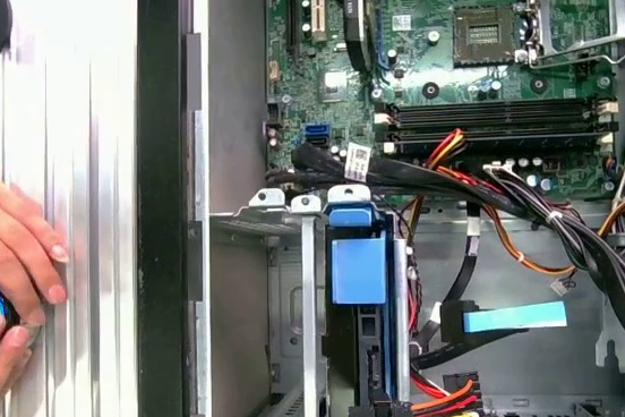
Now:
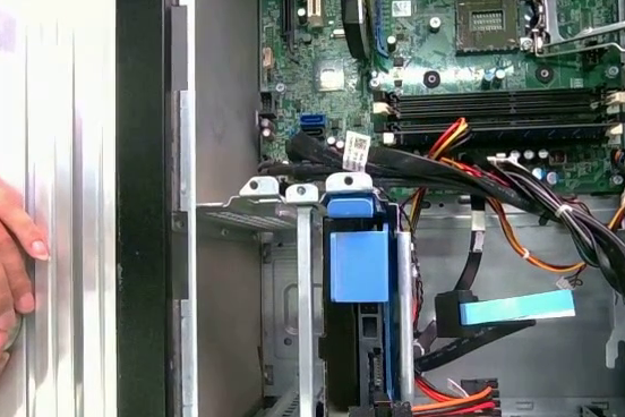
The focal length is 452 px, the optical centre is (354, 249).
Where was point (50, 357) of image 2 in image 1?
[68, 355]
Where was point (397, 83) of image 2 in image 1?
[398, 94]
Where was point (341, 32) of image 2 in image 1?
[344, 46]
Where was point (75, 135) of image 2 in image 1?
[91, 144]
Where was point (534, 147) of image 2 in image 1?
[529, 155]
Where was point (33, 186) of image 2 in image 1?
[52, 195]
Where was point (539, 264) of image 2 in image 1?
[533, 267]
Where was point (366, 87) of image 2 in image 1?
[368, 98]
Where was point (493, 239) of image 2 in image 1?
[489, 242]
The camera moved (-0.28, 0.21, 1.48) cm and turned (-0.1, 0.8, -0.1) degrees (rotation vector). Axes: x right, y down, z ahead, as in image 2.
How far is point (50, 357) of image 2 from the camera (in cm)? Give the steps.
In image 1: (68, 355)
Lens distortion: small
Corrected for the turn = (68, 355) rotated by (0.1, -0.8, 0.1) degrees = (59, 355)
Shift in x = 59 - 50 = 9 px, too small to triangulate
Depth by eye ≈ 34.4 cm
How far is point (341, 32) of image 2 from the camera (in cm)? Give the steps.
In image 1: (344, 46)
Lens distortion: small
Corrected for the turn = (344, 46) rotated by (0.1, -0.8, 0.1) degrees = (338, 45)
Shift in y = 45 - 32 = 13 px
Pixels from centre = 45 - 249 = -204 px
Depth = (focal length * move down - pixels from centre * move ahead) / shift = (452 * 0.21 - (-204) * 1.48) / 13 = (94.92 - (-301.92)) / 13 = 396.84 / 13 = 30.5 cm
